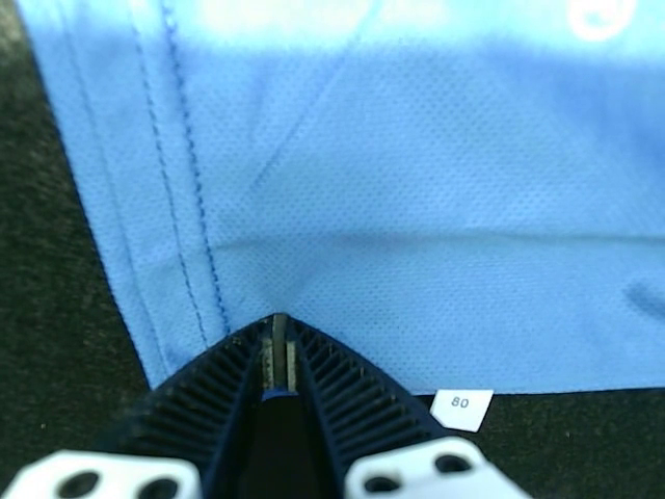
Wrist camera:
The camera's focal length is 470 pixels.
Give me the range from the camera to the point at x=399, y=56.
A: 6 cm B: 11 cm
B
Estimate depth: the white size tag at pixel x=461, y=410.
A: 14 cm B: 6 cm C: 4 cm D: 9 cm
A
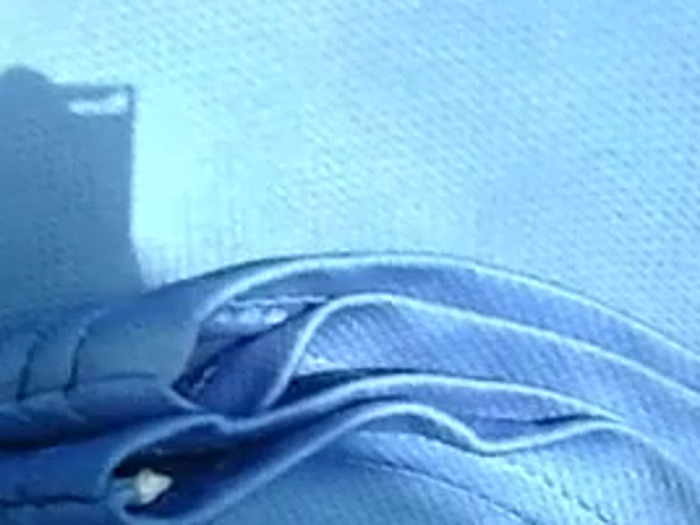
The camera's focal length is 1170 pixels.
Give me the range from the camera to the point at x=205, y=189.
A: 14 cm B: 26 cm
A
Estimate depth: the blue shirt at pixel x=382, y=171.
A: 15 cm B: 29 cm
A
